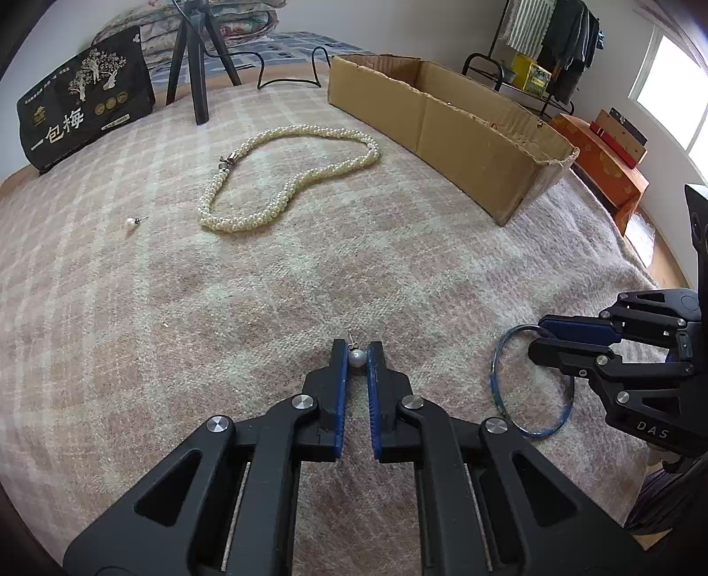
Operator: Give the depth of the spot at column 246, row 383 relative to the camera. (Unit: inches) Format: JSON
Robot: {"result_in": 4.1}
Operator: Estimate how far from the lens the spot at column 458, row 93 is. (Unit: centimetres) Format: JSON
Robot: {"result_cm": 29.0}
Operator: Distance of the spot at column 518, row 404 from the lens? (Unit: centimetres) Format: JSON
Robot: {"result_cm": 11.4}
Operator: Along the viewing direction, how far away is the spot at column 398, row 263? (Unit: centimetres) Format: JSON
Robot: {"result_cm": 15.2}
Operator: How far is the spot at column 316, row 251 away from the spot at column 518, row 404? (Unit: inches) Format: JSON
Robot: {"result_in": 5.5}
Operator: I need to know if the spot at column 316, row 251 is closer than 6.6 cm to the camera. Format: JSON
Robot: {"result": false}
